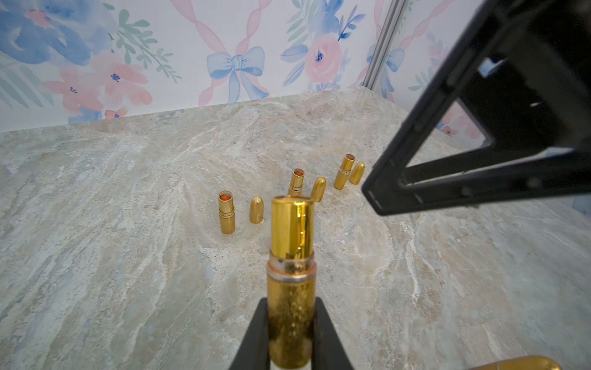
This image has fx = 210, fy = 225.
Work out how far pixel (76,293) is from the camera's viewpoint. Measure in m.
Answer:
0.202 m.
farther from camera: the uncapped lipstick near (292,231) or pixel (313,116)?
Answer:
Pixel (313,116).
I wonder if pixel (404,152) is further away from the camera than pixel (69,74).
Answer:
No.
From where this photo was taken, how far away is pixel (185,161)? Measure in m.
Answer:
0.351 m.
